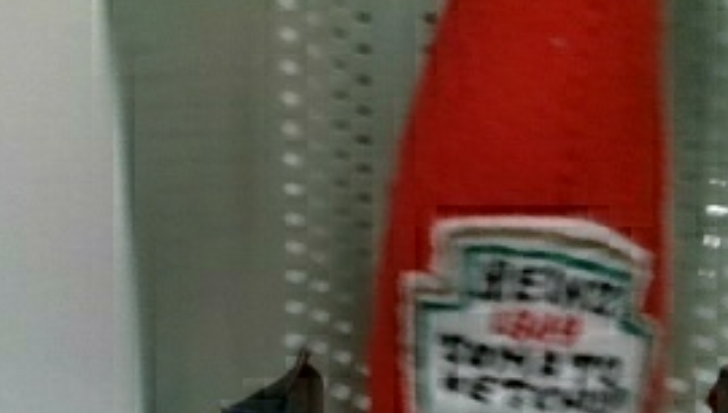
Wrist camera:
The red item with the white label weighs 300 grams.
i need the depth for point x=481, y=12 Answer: 168 millimeters
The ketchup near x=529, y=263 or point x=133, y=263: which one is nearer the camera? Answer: the ketchup near x=529, y=263
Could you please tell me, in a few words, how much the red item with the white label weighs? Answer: 300 grams
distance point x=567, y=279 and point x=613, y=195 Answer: 19 millimeters
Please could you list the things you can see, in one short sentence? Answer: I can see a red Heinz tomato ketchup bottle, a pale surface with rows of dots or holes, and dark gripper tips at the bottom edge.
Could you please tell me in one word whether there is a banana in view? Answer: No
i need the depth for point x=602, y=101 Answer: 163 millimeters
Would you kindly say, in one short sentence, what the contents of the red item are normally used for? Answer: It is normally used as a condiment to add flavour to food.
